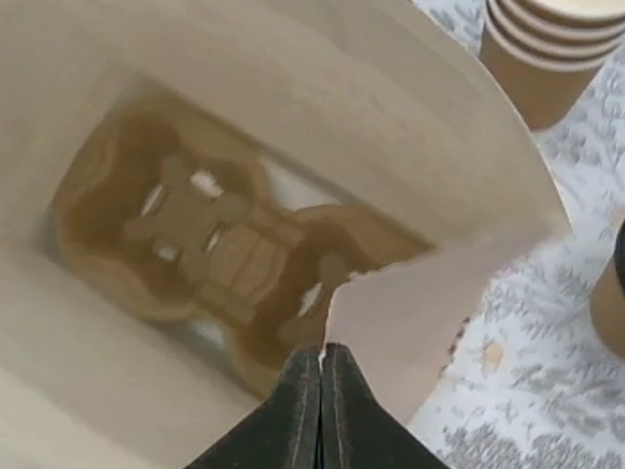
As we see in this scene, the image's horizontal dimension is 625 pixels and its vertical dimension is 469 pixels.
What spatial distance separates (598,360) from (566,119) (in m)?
0.174

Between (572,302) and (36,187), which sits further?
(572,302)

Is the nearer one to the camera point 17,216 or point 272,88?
point 272,88

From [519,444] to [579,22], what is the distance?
9.14 inches

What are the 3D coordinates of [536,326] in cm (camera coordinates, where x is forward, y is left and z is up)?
(42.5, -13.7, -5.6)

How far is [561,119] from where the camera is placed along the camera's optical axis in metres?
0.474

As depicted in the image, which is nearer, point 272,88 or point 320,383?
point 320,383

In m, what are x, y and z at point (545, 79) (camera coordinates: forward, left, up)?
(0.416, -0.137, 0.091)

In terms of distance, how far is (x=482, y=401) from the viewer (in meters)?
0.404

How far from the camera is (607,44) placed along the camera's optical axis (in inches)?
15.22

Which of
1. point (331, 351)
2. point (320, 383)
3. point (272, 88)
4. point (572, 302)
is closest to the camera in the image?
point (320, 383)

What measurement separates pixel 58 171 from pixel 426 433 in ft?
0.806

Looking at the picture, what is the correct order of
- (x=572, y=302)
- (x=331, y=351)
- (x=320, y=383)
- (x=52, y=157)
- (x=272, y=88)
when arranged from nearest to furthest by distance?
(x=320, y=383) < (x=331, y=351) < (x=272, y=88) < (x=52, y=157) < (x=572, y=302)

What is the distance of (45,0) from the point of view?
0.233 meters

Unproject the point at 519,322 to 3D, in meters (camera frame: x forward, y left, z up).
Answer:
(0.426, -0.127, -0.054)

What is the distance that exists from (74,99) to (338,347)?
167mm

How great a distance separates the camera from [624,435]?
394mm

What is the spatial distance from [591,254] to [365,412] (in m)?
0.384

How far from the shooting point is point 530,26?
0.381 m

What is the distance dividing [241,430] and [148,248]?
199mm

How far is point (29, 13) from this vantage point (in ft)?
0.767

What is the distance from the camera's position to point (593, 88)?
50.4 cm

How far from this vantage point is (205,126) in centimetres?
26.9
